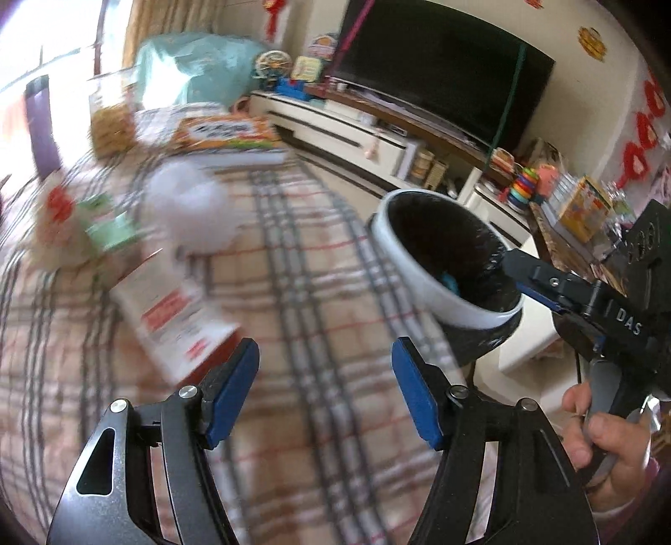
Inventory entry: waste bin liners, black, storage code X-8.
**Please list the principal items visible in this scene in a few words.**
Gripper, boxes, plastic bag, bin, tablecloth, television, hand.

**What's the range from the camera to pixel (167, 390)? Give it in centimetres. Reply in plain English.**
Around 12.7 cm.

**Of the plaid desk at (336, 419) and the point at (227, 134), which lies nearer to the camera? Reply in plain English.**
Should be the plaid desk.

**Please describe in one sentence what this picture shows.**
A robotic gripper with blue pads is positioned over a table covered with a plaid cloth, with a lined white bin beside it and a television on a cabinet in the background.

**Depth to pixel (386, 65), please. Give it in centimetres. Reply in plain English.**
That's 108.3 cm.

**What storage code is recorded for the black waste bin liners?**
The recorded storage code is X-8.

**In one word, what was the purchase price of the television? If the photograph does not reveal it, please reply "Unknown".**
Unknown

